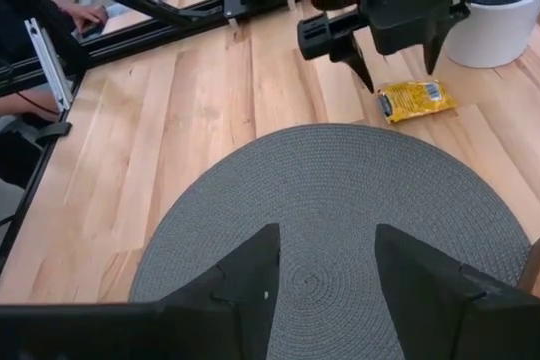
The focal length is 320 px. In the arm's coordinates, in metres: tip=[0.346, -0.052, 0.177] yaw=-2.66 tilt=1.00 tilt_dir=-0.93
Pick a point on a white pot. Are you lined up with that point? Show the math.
White pot: at (486, 41)
Going straight down, the gripper lands at: (371, 338)
Error right in the image ≈ 0.162 m
Error up in the image ≈ 0.276 m
Image right, in the arm's axes = (cos(yaw), sin(yaw)) = (cos(-2.66), sin(-2.66)) = (-0.886, -0.463)
Image up, in the arm's axes = (-sin(yaw), cos(yaw)) = (0.463, -0.886)
Move = error right × image right + error up × image up = 0.162 × (-0.886, -0.463) + 0.276 × (0.463, -0.886) = (-0.016, -0.320) m
Target = tip + move = (0.346, -0.052) + (-0.016, -0.320) = (0.330, -0.372) m
Distance to move = √((-0.016)² + (-0.320)²) = 0.320 m
Lined up (within 0.02 m)? 0.320 ≥ 0.02, so no
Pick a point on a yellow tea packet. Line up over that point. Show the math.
Yellow tea packet: at (410, 99)
Going straight down, the gripper lands at: (371, 338)
Error right in the image ≈ 0.076 m
Error up in the image ≈ 0.241 m
Image right, in the arm's axes = (cos(yaw), sin(yaw)) = (cos(-2.66), sin(-2.66)) = (-0.886, -0.463)
Image up, in the arm's axes = (-sin(yaw), cos(yaw)) = (0.463, -0.886)
Move = error right × image right + error up × image up = 0.076 × (-0.886, -0.463) + 0.241 × (0.463, -0.886) = (0.044, -0.249) m
Target = tip + move = (0.346, -0.052) + (0.044, -0.249) = (0.390, -0.301) m
Distance to move = √(0.044² + (-0.249)²) = 0.253 m
Lined up before the move (within 0.02 m)? 0.253 ≥ 0.02, so no
